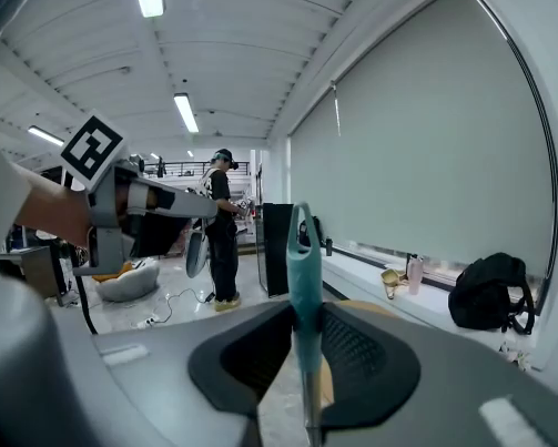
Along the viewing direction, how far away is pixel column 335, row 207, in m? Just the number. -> 1.91
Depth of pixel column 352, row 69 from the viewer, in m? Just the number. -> 1.31
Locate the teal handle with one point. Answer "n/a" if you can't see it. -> column 304, row 263
